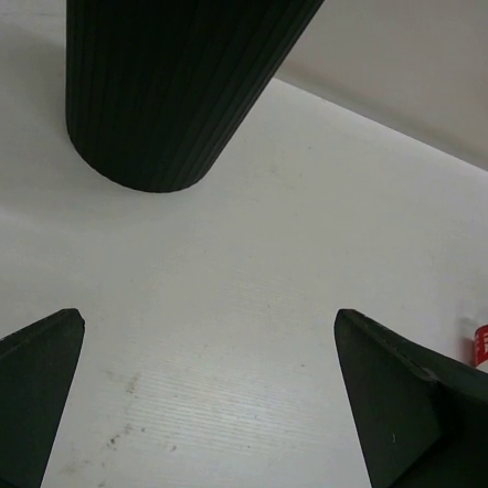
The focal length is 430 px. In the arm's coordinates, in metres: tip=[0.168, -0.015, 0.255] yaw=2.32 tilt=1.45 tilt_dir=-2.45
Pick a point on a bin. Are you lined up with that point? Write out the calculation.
Bin: at (174, 88)
Where the gripper would land if lowered straight down: (104, 442)
Offset right in the picture ≈ -0.002 m
Offset up in the picture ≈ 0.255 m
Picture right, in the arm's axes = (cos(yaw), sin(yaw)) = (cos(2.32), sin(2.32)) = (-0.681, 0.732)
Picture up, in the arm's axes = (-sin(yaw), cos(yaw)) = (-0.732, -0.681)
Move = offset right × picture right + offset up × picture up = -0.002 × (-0.681, 0.732) + 0.255 × (-0.732, -0.681) = (-0.185, -0.175) m
Goal = tip + move = (0.168, -0.015) + (-0.185, -0.175) = (-0.017, -0.190) m
Length of the move = √((-0.185)² + (-0.175)²) = 0.255 m
Lined up (within 0.02 m)? 0.255 ≥ 0.02, so no
